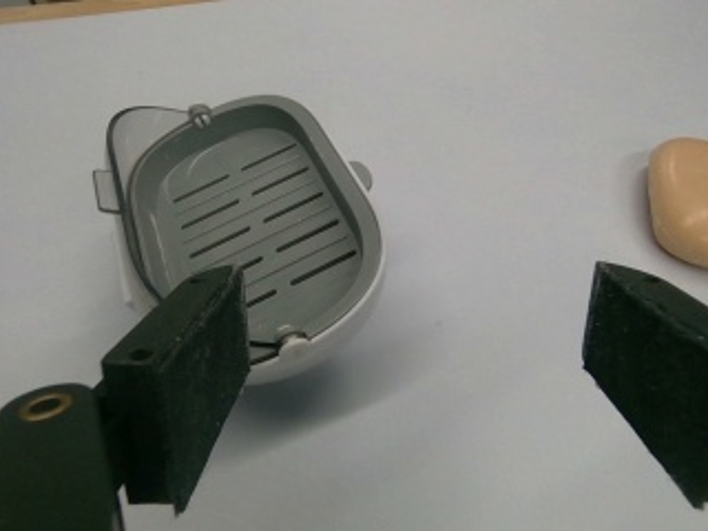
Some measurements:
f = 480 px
Find the depth of the spot at column 662, row 167. Roughly is fine. Answer: 25cm
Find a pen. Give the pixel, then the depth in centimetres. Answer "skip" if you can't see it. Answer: skip
Which is farther from the spot the photo was taken from, the spot at column 193, row 337 or the dish near column 253, row 233? Answer "skip" if you can't see it. Answer: the dish near column 253, row 233
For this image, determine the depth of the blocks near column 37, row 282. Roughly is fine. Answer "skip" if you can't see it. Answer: skip
Depth of the spot at column 54, row 32 from the viewer? Roughly is fine. Answer: 33cm
